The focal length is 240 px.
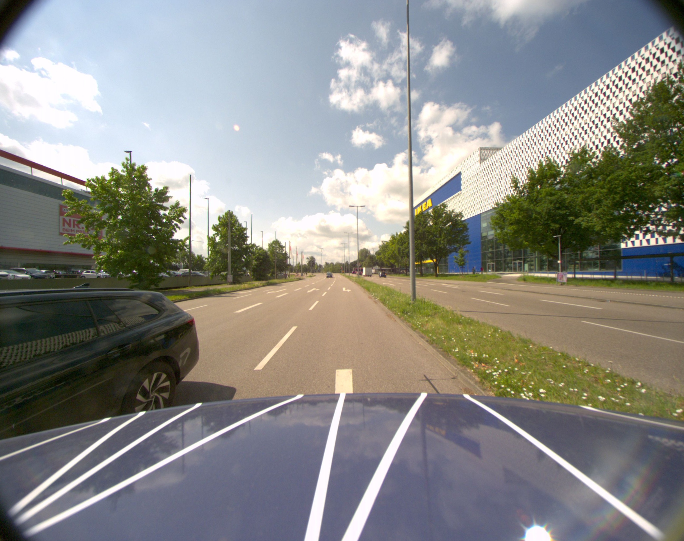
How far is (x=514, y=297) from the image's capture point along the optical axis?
15.0 metres

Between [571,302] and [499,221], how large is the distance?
21.0 meters

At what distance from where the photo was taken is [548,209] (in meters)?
24.0

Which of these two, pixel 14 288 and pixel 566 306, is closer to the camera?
pixel 566 306

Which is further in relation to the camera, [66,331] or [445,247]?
[445,247]

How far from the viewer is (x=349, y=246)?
6623cm

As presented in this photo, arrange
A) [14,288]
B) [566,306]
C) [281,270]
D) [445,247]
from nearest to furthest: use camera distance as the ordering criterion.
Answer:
1. [566,306]
2. [14,288]
3. [445,247]
4. [281,270]

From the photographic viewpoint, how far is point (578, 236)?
23.9 metres

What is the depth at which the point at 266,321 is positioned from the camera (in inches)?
328

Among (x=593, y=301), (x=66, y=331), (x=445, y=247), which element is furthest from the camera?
(x=445, y=247)

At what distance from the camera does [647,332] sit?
21.3 feet

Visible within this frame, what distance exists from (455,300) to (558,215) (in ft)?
65.6

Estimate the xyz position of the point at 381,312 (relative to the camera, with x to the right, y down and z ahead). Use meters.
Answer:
(1.53, 1.54, 9.52)

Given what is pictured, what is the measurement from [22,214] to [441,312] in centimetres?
9278

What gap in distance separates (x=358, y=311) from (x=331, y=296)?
624 cm

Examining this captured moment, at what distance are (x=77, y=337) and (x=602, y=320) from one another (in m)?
12.4

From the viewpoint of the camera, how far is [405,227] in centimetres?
5063

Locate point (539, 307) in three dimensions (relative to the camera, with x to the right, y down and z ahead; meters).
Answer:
(8.81, 1.54, 10.78)

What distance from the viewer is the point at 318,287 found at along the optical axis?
2583cm

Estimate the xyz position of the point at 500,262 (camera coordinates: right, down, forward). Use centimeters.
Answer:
(4923, -343, 7529)

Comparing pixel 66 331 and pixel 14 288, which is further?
pixel 14 288

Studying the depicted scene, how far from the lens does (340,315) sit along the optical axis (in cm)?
923

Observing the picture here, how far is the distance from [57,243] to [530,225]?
102370 mm
